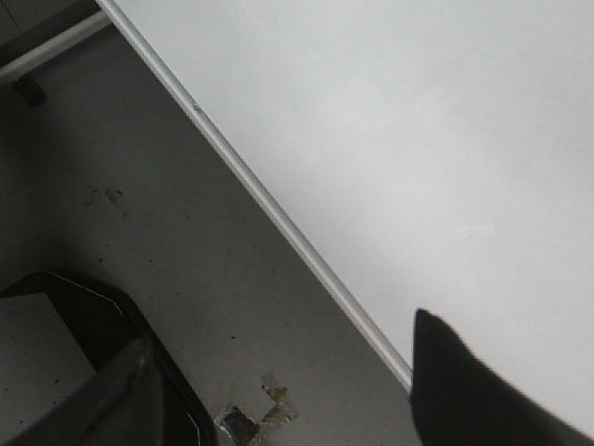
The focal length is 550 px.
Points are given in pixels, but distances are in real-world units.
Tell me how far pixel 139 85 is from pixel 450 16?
3.364 feet

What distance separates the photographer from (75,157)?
1163mm

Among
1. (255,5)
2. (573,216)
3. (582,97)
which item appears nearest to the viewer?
(582,97)

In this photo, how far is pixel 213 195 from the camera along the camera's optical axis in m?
1.164

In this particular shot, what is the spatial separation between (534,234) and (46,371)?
2.157 ft

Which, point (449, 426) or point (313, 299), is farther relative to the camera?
point (313, 299)

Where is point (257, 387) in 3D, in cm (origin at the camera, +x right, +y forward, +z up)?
(-7.6, 105.4, -31.5)

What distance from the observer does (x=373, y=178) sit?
15.05 inches

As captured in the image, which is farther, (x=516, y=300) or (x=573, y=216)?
(x=516, y=300)

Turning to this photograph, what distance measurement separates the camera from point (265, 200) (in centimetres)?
45.7

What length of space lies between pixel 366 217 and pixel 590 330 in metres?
0.154

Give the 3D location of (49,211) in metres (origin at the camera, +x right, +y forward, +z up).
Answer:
(-0.509, 1.123, 0.023)

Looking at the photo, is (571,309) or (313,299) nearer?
(571,309)

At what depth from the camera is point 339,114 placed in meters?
0.382

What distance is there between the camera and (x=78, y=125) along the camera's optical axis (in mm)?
1183

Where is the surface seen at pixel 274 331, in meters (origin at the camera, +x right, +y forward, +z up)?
(-0.046, 1.089, -0.215)

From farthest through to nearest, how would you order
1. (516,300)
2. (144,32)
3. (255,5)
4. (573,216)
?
(144,32)
(255,5)
(516,300)
(573,216)

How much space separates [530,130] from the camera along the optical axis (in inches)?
11.93

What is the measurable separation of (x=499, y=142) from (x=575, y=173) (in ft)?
0.140

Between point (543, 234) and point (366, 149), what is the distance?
0.123 m

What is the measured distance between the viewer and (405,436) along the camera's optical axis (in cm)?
105.4

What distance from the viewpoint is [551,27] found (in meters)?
0.280
